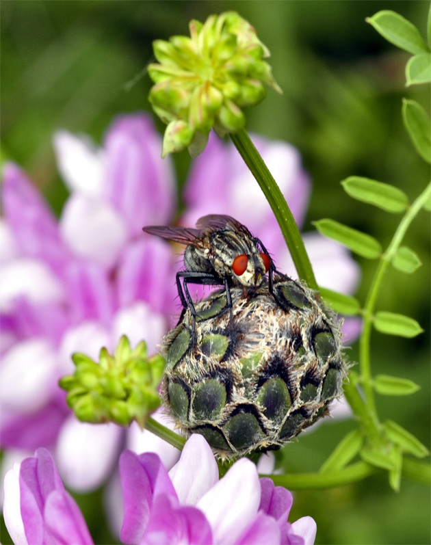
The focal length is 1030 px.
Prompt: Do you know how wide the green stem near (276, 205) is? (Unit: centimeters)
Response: 0.1 centimeters wide.

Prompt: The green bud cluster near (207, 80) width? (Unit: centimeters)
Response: About 1.1 centimeters, judging by the image.

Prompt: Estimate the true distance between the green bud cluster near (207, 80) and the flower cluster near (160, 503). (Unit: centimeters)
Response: Best guess: 2.9 centimeters.

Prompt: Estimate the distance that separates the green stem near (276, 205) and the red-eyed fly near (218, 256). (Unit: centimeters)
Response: The distance is about 0.7 centimeters.

